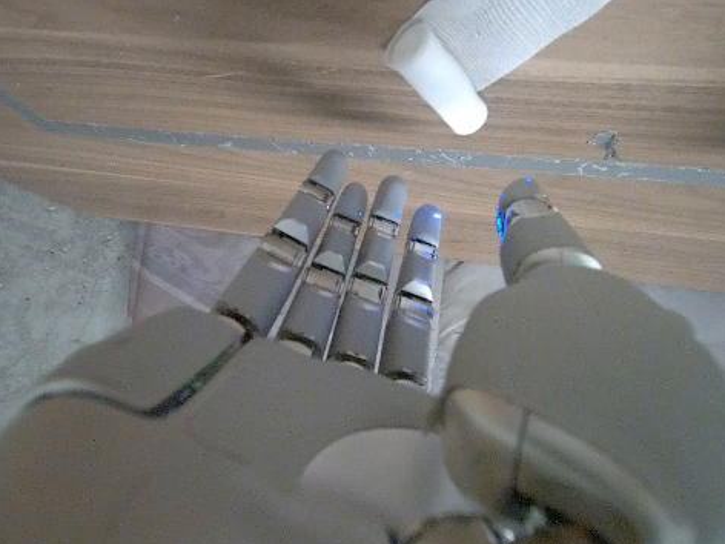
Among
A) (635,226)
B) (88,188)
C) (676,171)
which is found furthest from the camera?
(88,188)

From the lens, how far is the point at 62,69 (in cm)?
21.8

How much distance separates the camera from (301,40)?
0.548 ft

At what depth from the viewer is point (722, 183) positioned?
8.53 inches

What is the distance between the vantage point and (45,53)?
20.6 centimetres

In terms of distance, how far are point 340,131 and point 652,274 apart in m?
0.41

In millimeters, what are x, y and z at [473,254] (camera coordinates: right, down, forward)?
(145, -21, 439)

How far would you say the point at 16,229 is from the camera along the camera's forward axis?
476 millimetres

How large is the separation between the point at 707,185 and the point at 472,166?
0.15 meters

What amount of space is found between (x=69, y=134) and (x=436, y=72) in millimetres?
316

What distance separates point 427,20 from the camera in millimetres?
145

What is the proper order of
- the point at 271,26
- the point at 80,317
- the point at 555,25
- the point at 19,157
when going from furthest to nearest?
1. the point at 80,317
2. the point at 19,157
3. the point at 271,26
4. the point at 555,25

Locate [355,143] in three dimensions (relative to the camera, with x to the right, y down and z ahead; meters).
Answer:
(-0.004, -0.082, 0.242)

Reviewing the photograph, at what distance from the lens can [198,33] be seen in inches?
6.82

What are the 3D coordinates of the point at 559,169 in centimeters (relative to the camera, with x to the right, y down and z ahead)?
(13.5, -6.4, 23.1)

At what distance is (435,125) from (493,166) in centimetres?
5.9

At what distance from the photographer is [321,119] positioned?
0.22 meters

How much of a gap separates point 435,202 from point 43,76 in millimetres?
286

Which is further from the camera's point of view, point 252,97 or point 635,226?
point 635,226

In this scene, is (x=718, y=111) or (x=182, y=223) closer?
(x=718, y=111)

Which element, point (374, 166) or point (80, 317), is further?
point (80, 317)

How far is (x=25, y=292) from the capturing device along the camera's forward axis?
49.4 cm

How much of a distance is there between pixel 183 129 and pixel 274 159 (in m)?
0.07
